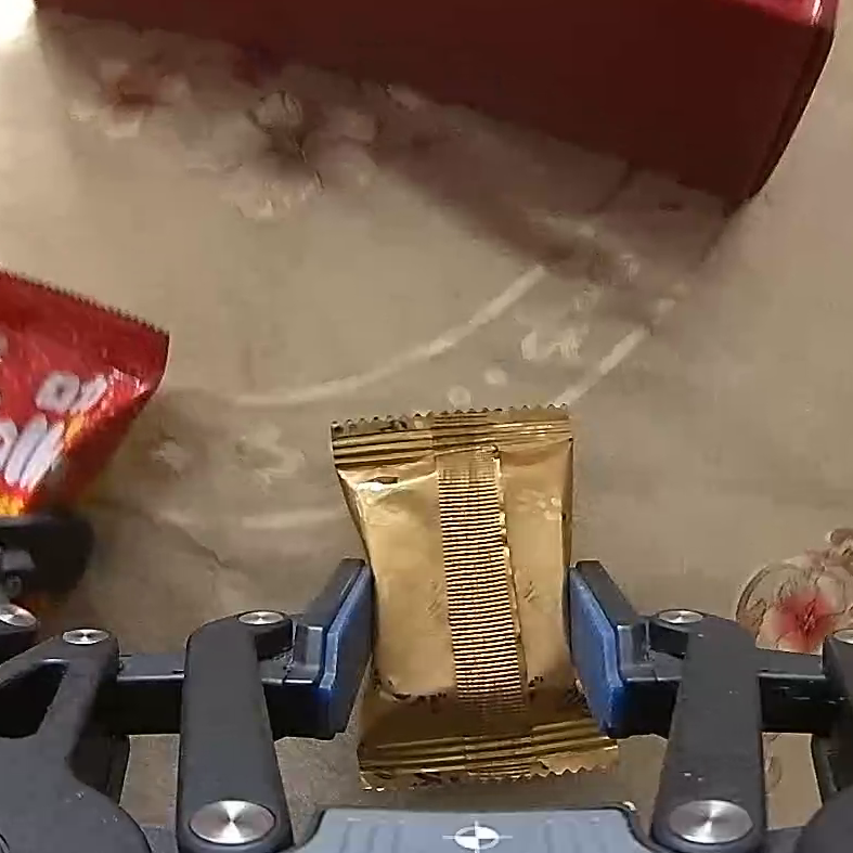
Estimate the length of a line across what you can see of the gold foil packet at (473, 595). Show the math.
True size ≈ 6.7 cm
Edge pixels: (457, 412), (489, 778)
Size in the image = sqrt((489 - 457)^2 + (778 - 412)^2) = 367 px
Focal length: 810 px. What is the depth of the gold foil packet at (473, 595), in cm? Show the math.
Distance from the camera = focal length * true size / size in the image = 810 * 6.7 / 367 = 14.8 cm
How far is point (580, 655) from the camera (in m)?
0.119
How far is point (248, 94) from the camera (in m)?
0.235
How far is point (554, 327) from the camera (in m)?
0.203
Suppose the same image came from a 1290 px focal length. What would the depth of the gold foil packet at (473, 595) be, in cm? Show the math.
Distance from the camera = focal length * true size / size in the image = 1290 * 6.7 / 367 = 23.6 cm
